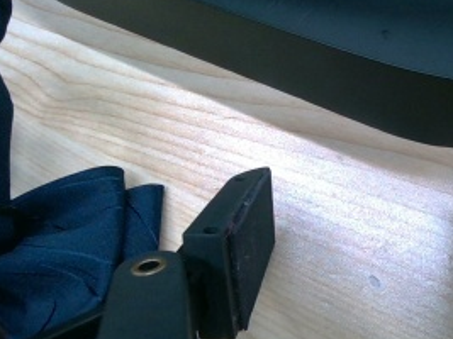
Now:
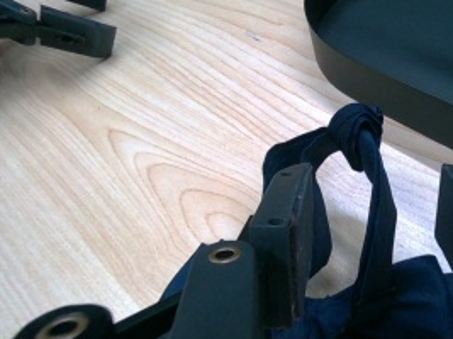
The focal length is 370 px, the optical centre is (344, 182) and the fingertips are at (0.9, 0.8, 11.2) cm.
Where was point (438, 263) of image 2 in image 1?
[124, 175]
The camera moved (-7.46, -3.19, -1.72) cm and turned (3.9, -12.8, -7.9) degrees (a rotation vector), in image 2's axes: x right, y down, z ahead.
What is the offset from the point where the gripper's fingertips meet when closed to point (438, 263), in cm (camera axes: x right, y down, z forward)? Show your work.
Same point in image 1: (124, 175)
Lens distortion: small
With the camera's turn undone = (124, 175) rotated by (-3.9, 12.8, 7.9) degrees = (225, 178)
Parallax in x = 225 - 438 = -213 px
Pixels from centre = 225 - 344 = -119 px
Depth = (focal length * move right - pixels from centre * move ahead) / parallax = (370 * (-7.46) - (-119) * (-1.72)) / (-213) = (-2760.2 - 204.68) / (-213) = -2964.88 / (-213) = 13.9 cm
Right of the camera = (x - centre x) * depth / focal length = (438 - 344) * 13.9 / 370 = 3.5 cm
Down from the camera = (y - centre y) * depth / focal length = (263 - 182) * 13.9 / 370 = 3.0 cm
From the fingertips = (right, down, depth) - fingertips = (3.5, 3.0, 13.9) - (0.9, 0.8, 11.2) = (2.6, 2.2, 2.7) cm
Would closing now pinch that exact spot? no
